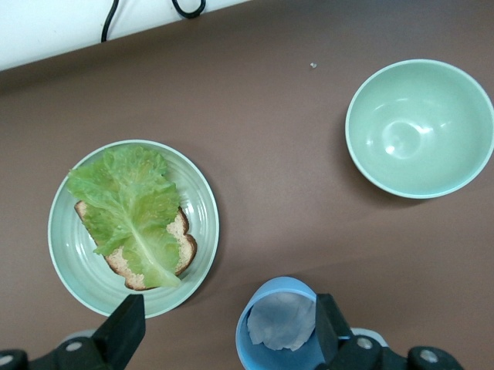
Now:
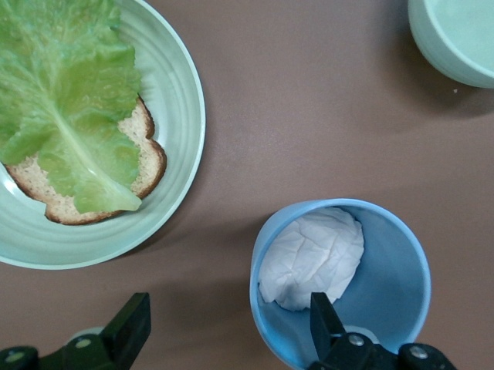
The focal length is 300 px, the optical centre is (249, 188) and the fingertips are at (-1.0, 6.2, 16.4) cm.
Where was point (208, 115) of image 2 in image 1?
[222, 215]
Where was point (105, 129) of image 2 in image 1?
[159, 232]
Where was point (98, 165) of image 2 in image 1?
[155, 258]
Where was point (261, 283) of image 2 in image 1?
[253, 331]
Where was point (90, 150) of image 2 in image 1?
[151, 248]
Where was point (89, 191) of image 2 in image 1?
[151, 275]
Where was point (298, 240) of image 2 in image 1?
[276, 303]
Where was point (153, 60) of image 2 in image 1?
[187, 182]
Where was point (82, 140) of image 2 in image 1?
[146, 242]
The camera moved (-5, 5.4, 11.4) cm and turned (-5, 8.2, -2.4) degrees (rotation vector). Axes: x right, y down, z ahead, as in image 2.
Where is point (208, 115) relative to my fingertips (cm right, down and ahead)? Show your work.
Match in image 1: (222, 215)
Lens distortion: small
Without the rotation = (222, 215) rotated by (5, -8.2, 2.4) degrees = (177, 187)
Disparity in y = 187 - 115 = 72 px
Pixels from centre = 187 - 188 = -1 px
Depth = (focal length × move down - pixels from centre × move ahead) / disparity = (300 × 5.4 - (-1) × 11.4) / 72 = (1620 - (-11.4)) / 72 = 1631.4 / 72 = 22.7 cm
Right of the camera = (x - centre x) × depth / focal length = (208 - 249) × 22.7 / 300 = -3.1 cm
Down from the camera = (y - centre y) × depth / focal length = (115 - 188) × 22.7 / 300 = -5.5 cm
Offset = (right, down, depth) - fingertips = (-3.1, -5.5, 22.7) - (-1.0, 6.2, 16.4) = (-2.1, -11.7, 6.3) cm
Is that point where the fingertips would close? no
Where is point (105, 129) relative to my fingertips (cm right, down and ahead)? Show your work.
Match in image 1: (159, 232)
Lens distortion: small
Without the rotation = (159, 232) rotated by (5, -8.2, 2.4) degrees = (109, 202)
Disparity in y = 202 - 129 = 73 px
Pixels from centre = 202 - 188 = 14 px
Depth = (focal length × move down - pixels from centre × move ahead) / disparity = (300 × 5.4 - 14 × 11.4) / 73 = (1620 - 159.6) / 73 = 1460.4 / 73 = 20.0 cm
Right of the camera = (x - centre x) × depth / focal length = (105 - 249) × 20.0 / 300 = -9.6 cm
Down from the camera = (y - centre y) × depth / focal length = (129 - 188) × 20.0 / 300 = -3.9 cm
Offset = (right, down, depth) - fingertips = (-9.6, -3.9, 20.0) - (-1.0, 6.2, 16.4) = (-8.6, -10.1, 3.6) cm
Is that point where the fingertips would close? no
